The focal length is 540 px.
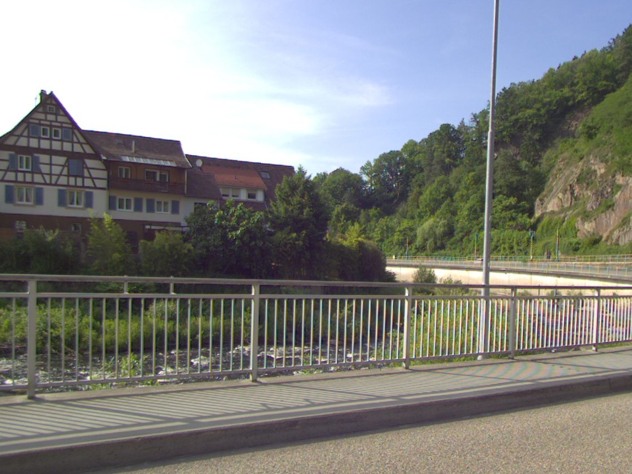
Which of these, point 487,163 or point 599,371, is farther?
point 487,163

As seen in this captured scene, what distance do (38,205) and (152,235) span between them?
11.1 m

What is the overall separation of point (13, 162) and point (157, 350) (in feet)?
150

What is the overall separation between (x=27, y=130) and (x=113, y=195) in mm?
8102

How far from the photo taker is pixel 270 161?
72.1 metres

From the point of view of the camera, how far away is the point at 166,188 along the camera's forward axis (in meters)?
51.2

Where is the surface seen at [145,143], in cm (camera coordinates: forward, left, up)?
(5148, 1590, 829)

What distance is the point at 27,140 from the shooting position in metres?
45.4

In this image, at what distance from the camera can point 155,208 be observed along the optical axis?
5087cm

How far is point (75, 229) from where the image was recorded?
43.3 meters

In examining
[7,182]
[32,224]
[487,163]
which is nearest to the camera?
[487,163]

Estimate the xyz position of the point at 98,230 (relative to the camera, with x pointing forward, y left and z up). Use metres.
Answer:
(41.59, 16.43, 0.46)

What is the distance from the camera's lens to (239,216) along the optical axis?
4790 centimetres

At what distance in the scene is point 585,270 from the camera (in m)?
78.9

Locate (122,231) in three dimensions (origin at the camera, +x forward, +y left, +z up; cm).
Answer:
(4494, 1582, 38)

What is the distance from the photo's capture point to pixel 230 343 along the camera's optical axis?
647 cm

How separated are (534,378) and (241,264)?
44.2 m

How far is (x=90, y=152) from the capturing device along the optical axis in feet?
157

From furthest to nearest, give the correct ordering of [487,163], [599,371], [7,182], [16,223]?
1. [16,223]
2. [7,182]
3. [487,163]
4. [599,371]

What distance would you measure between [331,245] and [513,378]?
4852 cm

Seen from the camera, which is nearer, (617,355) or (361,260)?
(617,355)

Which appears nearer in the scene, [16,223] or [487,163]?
[487,163]

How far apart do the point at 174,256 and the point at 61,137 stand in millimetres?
13784
